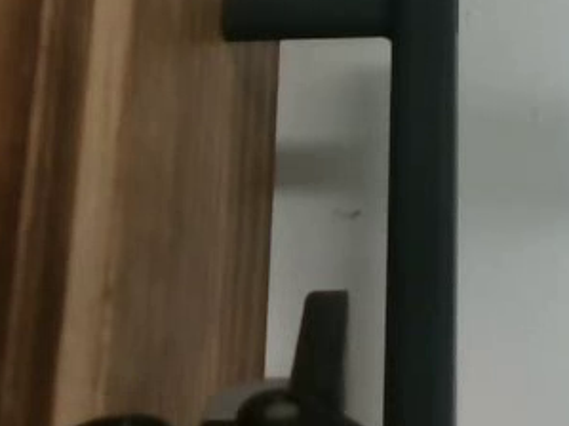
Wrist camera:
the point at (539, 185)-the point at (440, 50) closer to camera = point at (440, 50)
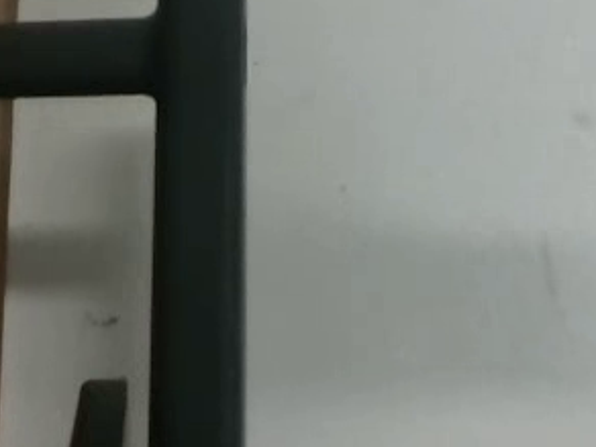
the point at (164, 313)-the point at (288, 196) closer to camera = point at (164, 313)
